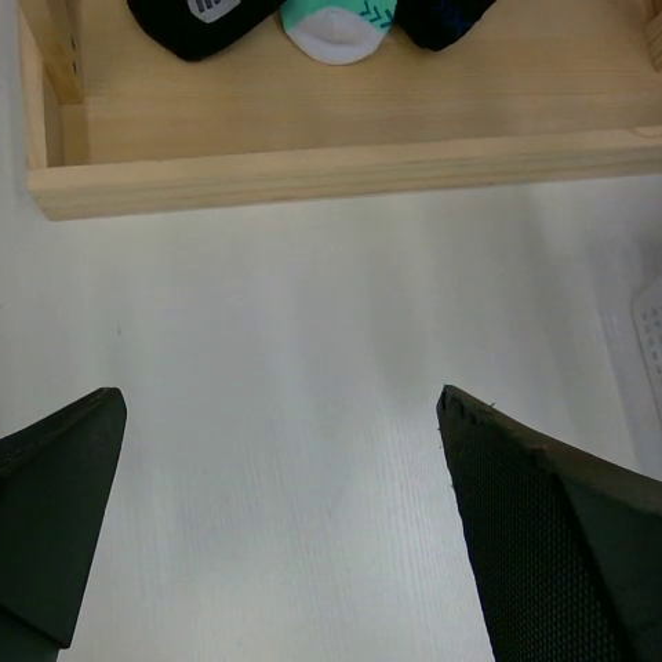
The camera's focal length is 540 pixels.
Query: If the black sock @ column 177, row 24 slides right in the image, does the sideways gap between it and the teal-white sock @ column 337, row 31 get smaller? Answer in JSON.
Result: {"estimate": "yes"}
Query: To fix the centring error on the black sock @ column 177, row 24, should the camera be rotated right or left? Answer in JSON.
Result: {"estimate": "left"}
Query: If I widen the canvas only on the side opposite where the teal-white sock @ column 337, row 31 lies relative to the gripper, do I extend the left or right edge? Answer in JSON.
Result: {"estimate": "left"}
